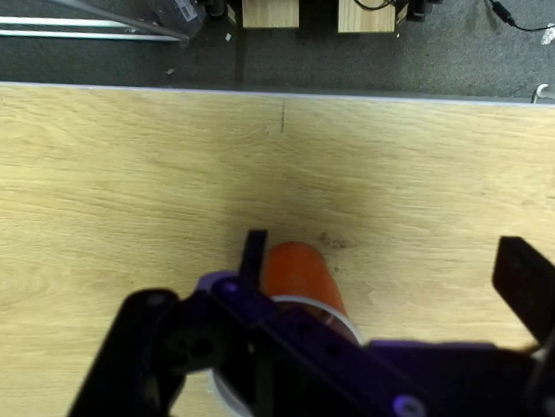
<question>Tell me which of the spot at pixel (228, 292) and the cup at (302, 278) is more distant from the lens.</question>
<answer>the cup at (302, 278)</answer>
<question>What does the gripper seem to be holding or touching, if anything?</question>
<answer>One finger of the open gripper is at an orange cup lying on its side, possibly touching it, but the cup isn't clearly held.</answer>
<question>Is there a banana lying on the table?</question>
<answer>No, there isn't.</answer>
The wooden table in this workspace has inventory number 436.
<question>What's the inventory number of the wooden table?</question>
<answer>It's 436.</answer>
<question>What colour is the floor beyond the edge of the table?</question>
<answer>The floor is dark grey.</answer>
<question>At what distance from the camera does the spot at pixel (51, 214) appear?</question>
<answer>372 millimetres</answer>
